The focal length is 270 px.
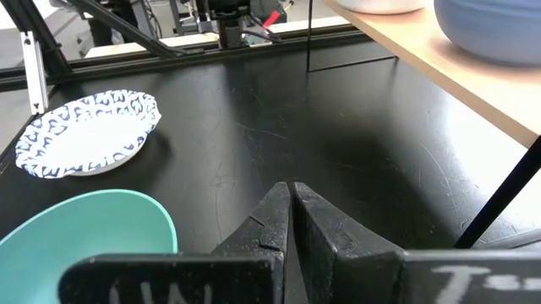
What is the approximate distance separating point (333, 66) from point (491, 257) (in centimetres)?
56.1

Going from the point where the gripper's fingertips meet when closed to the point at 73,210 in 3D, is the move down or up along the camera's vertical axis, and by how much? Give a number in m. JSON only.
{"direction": "down", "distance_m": 0.032}

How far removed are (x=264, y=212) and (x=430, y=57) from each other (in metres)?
0.237

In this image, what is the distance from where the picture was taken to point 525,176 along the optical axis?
0.171 meters

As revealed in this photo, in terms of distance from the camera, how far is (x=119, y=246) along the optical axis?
254mm

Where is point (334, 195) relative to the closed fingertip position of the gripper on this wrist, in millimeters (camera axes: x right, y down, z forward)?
(64, 32, 209)

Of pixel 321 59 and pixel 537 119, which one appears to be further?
pixel 321 59

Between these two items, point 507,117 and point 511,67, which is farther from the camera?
point 511,67

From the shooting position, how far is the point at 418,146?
1.215ft

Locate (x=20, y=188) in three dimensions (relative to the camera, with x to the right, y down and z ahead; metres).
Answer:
(-0.324, 0.048, 0.354)

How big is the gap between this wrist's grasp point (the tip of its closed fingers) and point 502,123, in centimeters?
16.6

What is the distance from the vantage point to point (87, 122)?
1.395 ft

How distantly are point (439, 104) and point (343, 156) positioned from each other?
0.209m

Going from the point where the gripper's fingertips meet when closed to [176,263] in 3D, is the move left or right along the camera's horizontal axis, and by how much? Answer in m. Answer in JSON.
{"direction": "left", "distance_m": 0.022}

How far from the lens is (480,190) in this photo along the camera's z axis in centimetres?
31.1

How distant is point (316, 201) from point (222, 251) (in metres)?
0.038

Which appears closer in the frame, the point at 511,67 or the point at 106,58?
the point at 511,67

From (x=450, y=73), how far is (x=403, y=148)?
0.551ft

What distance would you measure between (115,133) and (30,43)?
273 millimetres

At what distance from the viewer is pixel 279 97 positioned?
0.481m

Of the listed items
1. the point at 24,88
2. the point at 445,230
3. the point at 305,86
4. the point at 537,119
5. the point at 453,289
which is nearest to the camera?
the point at 453,289

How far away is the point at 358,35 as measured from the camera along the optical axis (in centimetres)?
65.3

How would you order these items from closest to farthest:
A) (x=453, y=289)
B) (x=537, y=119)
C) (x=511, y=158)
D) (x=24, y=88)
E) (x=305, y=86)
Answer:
(x=453, y=289) < (x=537, y=119) < (x=511, y=158) < (x=305, y=86) < (x=24, y=88)

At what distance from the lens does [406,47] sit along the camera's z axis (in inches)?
10.09

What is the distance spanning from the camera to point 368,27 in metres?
0.309

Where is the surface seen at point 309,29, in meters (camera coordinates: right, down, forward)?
(0.076, -0.233, 0.519)

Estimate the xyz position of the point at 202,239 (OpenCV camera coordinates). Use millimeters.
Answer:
(-70, 91, 285)
